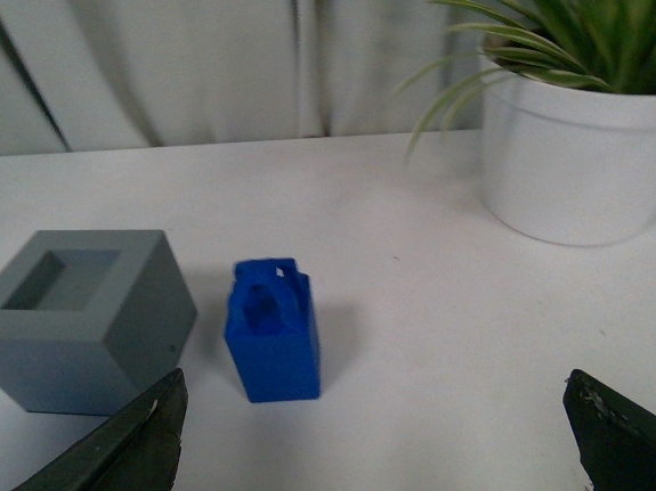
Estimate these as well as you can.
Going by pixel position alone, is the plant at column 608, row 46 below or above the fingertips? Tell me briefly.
The plant at column 608, row 46 appears above the fingertips in the camera image.
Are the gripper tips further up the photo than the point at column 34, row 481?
Yes.
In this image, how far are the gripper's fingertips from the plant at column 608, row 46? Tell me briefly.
My estimate: 0.335 metres.
